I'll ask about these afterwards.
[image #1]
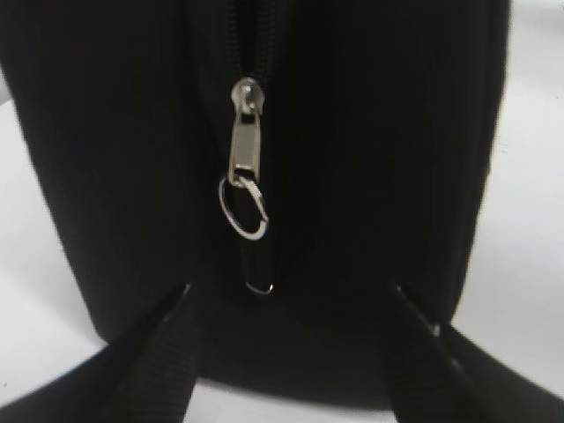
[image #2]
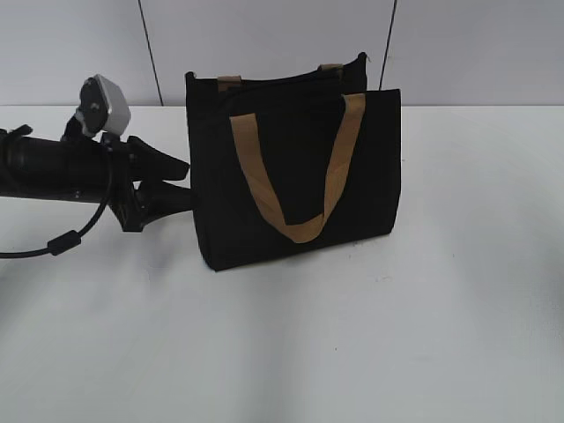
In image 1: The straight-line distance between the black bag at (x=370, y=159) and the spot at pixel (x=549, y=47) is 11 inches.
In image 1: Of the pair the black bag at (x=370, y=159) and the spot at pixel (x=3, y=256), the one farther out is the spot at pixel (x=3, y=256).
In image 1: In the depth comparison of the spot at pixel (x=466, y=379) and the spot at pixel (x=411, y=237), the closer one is the spot at pixel (x=466, y=379).
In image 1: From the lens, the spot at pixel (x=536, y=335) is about 8 inches away.
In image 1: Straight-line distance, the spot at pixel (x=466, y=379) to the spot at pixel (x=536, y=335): 6 inches.
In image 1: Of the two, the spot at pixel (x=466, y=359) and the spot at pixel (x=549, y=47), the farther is the spot at pixel (x=549, y=47).
